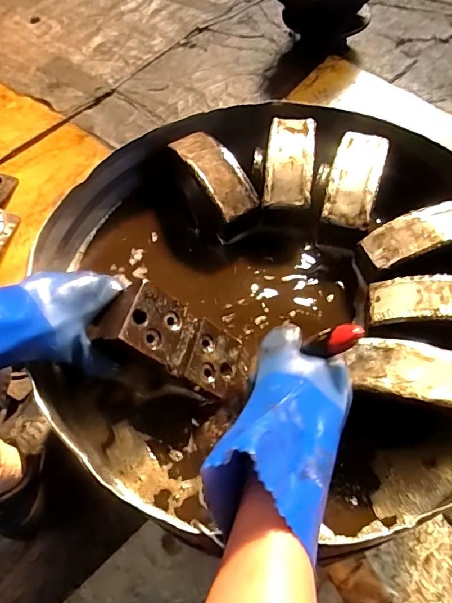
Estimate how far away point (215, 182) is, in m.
0.59
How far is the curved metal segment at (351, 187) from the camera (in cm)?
57.8
